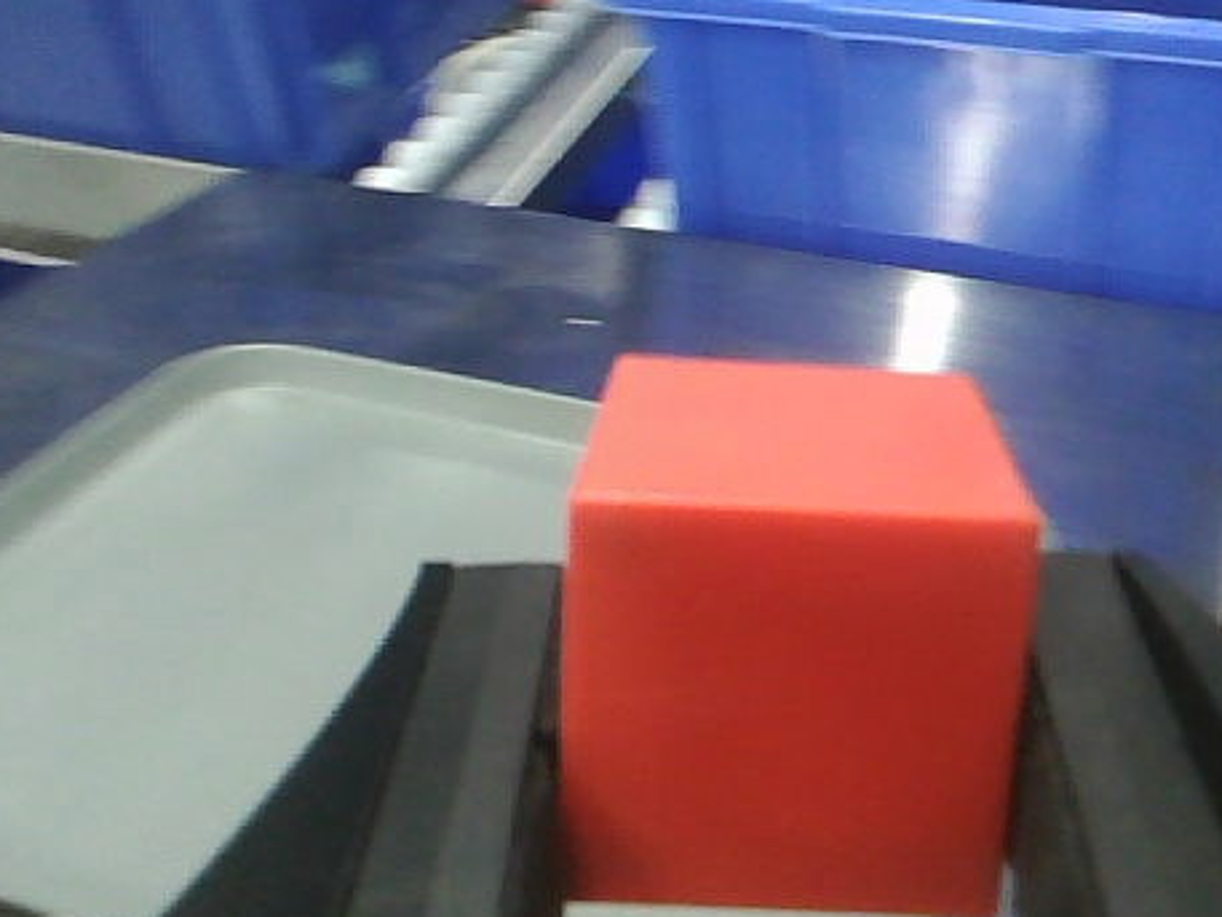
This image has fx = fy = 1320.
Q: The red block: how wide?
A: 3.4 centimetres
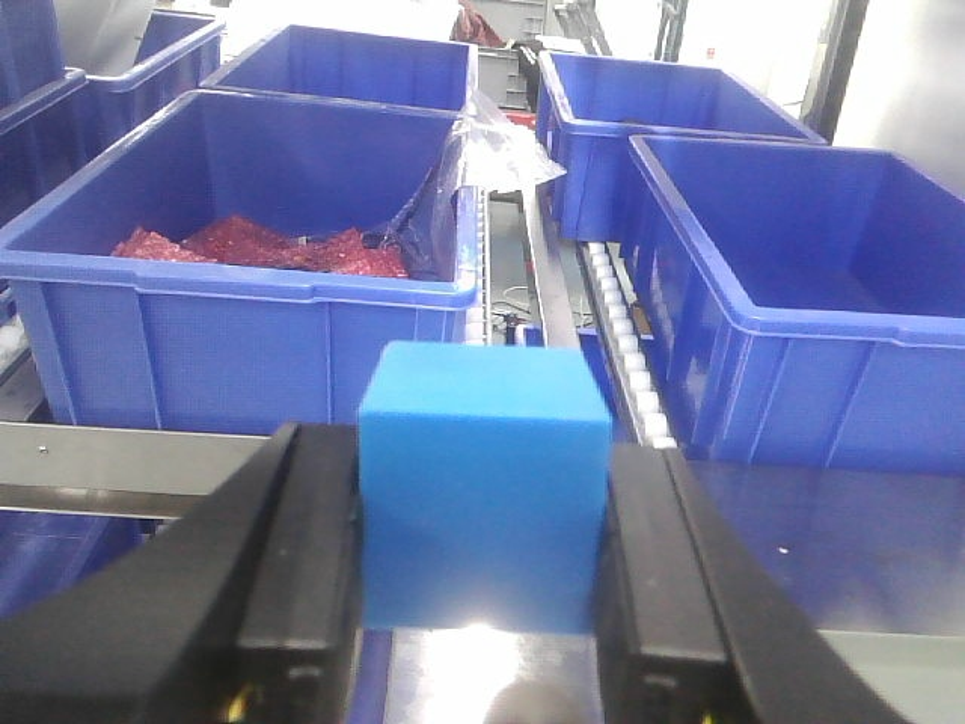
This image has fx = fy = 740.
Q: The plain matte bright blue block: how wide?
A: 3.3 centimetres
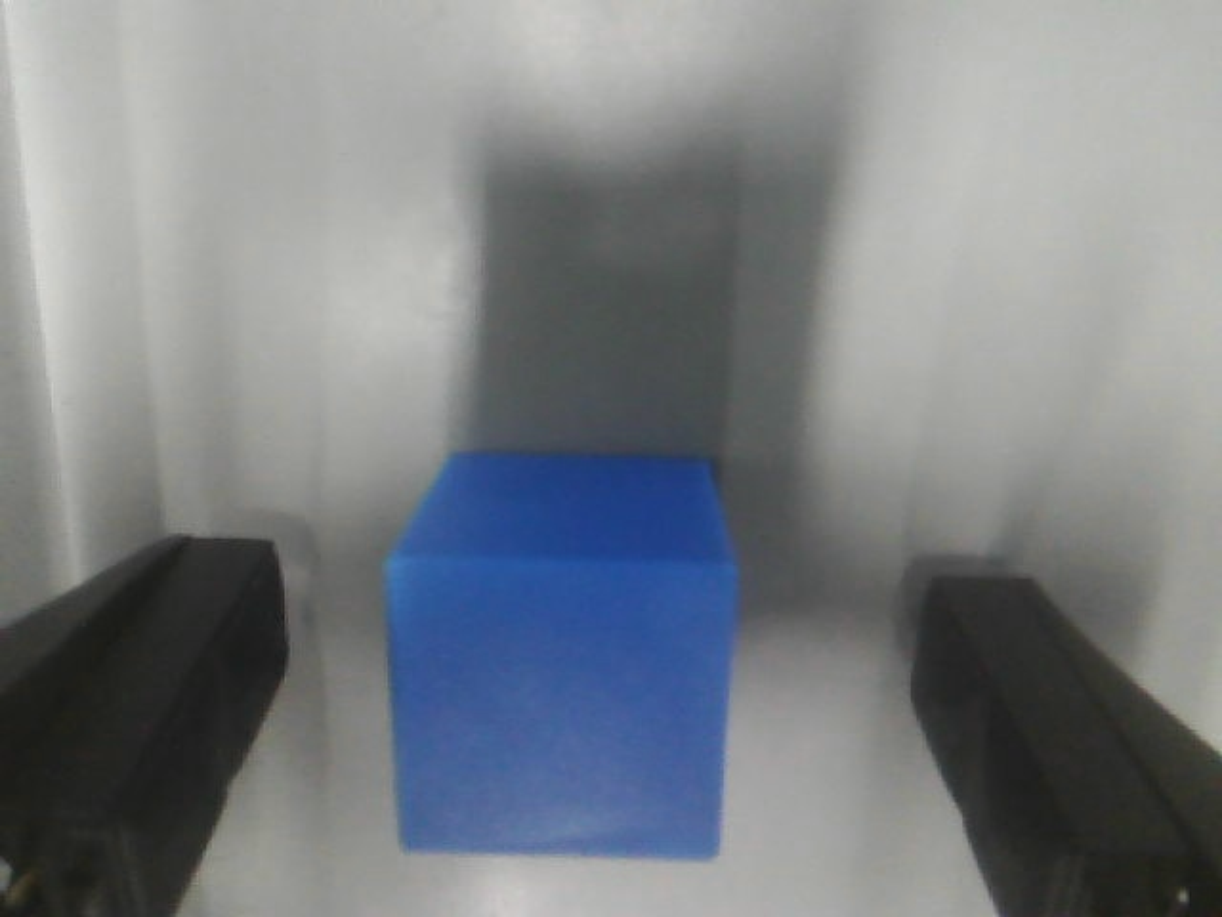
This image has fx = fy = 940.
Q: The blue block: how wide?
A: 3.4 centimetres
